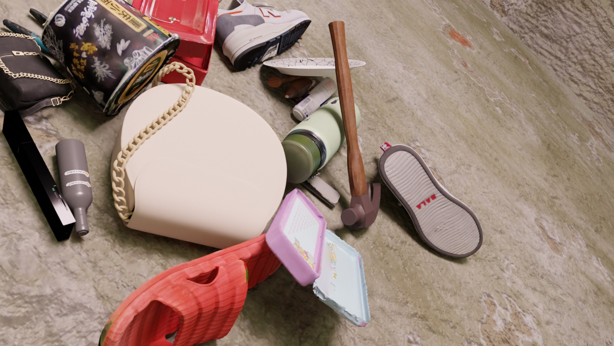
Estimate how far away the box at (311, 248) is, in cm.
56.0
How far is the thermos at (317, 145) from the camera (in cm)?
71.8
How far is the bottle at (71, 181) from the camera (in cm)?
48.0
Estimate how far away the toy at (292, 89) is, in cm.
81.5
